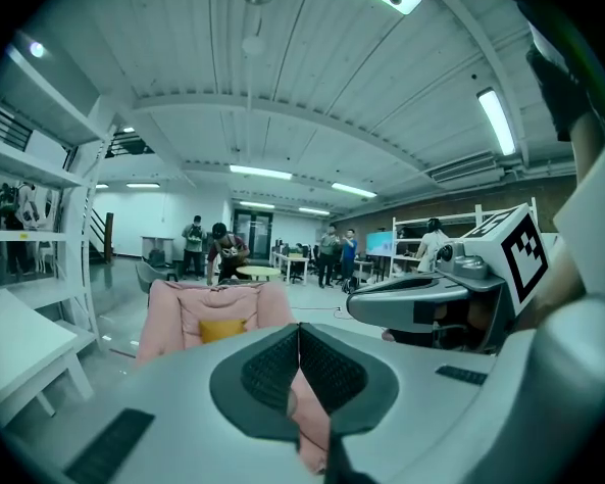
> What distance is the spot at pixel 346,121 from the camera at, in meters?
1.986 meters
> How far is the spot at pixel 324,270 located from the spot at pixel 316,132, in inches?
136.8 inches
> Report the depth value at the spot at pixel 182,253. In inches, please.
164.3 inches
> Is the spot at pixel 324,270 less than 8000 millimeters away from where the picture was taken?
yes
